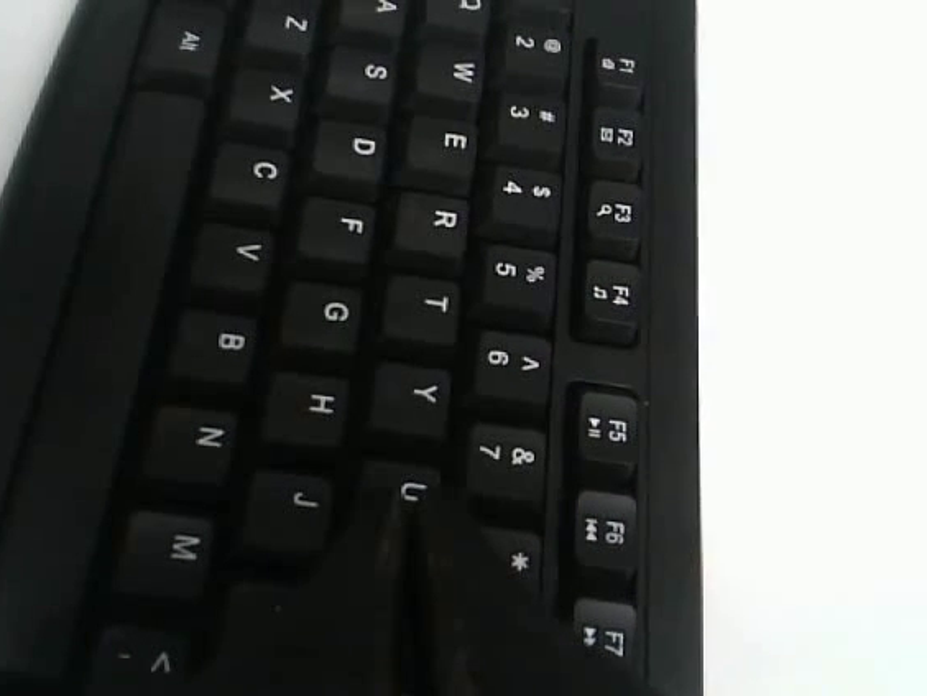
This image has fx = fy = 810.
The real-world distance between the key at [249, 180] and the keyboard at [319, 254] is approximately 2.2 centimetres.
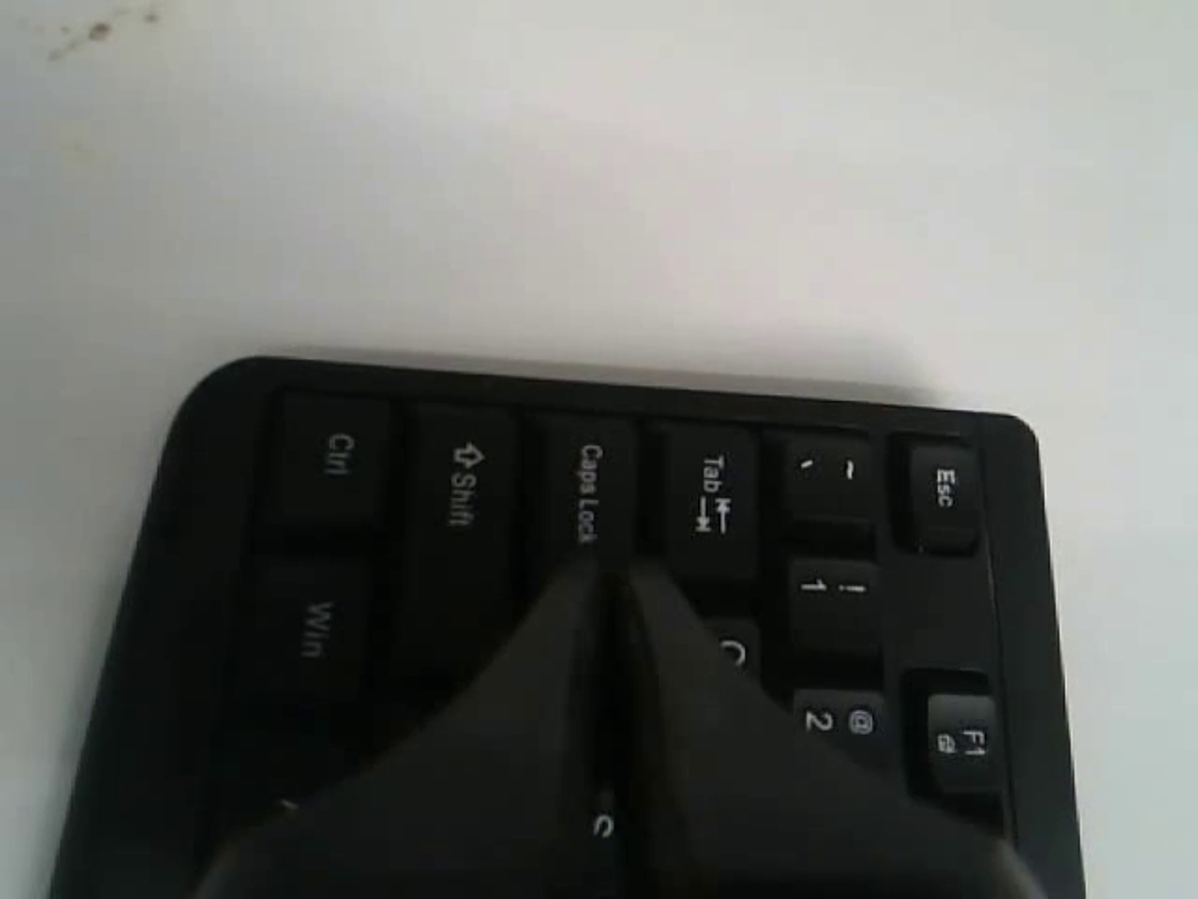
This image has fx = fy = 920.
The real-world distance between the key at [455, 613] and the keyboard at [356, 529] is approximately 1.9 centimetres.
